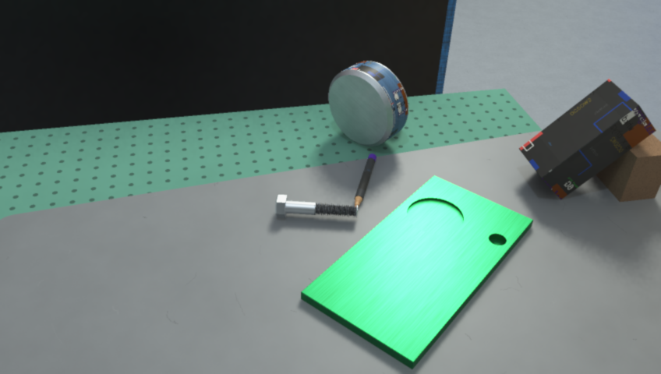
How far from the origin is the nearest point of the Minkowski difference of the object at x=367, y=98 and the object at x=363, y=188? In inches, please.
0.5 inches
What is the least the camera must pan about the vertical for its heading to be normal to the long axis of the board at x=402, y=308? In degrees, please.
51 deg
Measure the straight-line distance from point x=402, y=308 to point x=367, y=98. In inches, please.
9.2 inches
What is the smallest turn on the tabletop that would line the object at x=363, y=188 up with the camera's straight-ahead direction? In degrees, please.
12 deg
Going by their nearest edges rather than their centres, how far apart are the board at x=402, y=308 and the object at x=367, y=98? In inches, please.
2.4 inches
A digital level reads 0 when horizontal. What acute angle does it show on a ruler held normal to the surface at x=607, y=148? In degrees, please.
0 deg
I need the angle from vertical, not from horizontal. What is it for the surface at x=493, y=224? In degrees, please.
90 deg
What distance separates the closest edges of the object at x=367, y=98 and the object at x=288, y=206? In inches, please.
3.9 inches
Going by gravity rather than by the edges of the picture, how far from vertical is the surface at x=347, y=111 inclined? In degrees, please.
0 deg
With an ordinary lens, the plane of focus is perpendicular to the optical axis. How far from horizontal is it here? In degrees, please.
52 deg
